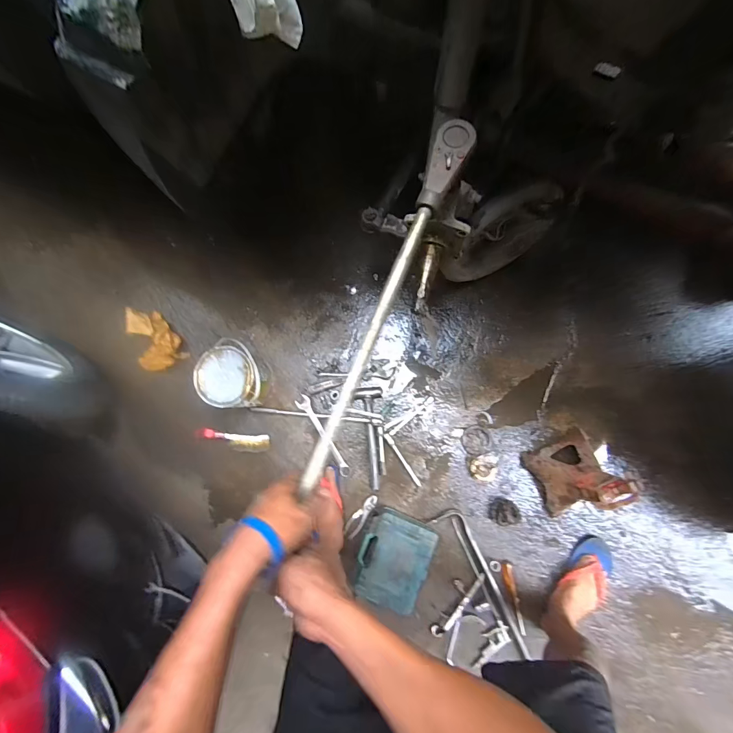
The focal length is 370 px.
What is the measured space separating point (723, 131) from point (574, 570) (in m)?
0.990

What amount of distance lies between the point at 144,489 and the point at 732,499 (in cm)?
166.1

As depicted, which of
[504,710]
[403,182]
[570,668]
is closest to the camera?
[504,710]

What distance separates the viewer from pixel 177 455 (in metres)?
1.126

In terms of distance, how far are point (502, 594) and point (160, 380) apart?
118.9 cm

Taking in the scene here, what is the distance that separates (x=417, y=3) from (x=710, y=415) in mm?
1246

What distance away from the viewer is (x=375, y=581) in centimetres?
98.1

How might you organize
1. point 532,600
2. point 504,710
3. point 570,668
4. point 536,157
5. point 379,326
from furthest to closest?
point 532,600 → point 536,157 → point 570,668 → point 379,326 → point 504,710

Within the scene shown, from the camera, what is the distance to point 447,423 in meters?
1.096

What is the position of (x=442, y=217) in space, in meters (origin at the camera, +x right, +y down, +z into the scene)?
(0.137, -0.268, 0.659)

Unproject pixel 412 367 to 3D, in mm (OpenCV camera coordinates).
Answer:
(141, 3, 1115)

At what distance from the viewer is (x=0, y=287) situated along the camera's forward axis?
1293 mm

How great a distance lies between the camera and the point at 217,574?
1.141 feet

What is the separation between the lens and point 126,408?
116.2 centimetres

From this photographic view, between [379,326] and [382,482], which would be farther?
[382,482]

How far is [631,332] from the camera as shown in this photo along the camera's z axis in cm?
108.3

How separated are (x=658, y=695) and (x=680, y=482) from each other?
0.551 metres

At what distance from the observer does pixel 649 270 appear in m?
1.033

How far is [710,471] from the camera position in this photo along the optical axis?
3.385 feet

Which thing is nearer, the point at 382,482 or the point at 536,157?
the point at 536,157

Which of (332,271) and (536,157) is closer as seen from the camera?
(536,157)

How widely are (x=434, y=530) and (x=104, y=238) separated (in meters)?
1.378

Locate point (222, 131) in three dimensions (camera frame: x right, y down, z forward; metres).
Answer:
(-0.286, -0.466, 0.726)
